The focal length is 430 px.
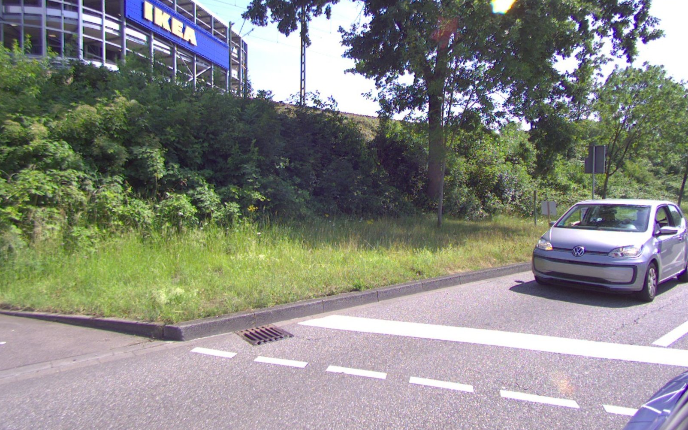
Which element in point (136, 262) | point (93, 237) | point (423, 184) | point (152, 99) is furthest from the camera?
point (423, 184)

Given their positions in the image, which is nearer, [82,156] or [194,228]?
[194,228]

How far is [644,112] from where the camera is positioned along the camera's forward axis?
24066 millimetres

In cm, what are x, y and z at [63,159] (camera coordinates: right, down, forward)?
(-541, -102, 782)

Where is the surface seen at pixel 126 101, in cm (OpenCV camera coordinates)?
(-470, -236, 882)

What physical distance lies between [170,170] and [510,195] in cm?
1755

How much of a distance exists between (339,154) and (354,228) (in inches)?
300

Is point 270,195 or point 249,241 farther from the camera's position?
point 270,195

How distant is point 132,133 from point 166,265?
426cm

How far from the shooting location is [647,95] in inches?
898

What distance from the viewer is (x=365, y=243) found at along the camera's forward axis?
33.8 feet

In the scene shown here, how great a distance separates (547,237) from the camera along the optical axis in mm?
7449

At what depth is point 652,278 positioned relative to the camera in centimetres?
643

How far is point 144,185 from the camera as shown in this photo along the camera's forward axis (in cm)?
966

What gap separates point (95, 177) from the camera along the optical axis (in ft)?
27.6

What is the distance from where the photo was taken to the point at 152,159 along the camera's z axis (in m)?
8.79

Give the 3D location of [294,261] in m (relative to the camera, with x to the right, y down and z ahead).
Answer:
(-0.91, 0.82, 7.83)

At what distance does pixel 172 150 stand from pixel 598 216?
9.63 m

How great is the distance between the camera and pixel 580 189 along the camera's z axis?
26.8 meters

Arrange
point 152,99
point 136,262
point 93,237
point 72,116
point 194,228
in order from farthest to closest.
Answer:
point 152,99, point 72,116, point 194,228, point 93,237, point 136,262

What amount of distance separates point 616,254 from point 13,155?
1034 cm

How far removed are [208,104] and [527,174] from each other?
17.9 meters

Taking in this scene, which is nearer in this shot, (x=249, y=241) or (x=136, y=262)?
(x=136, y=262)
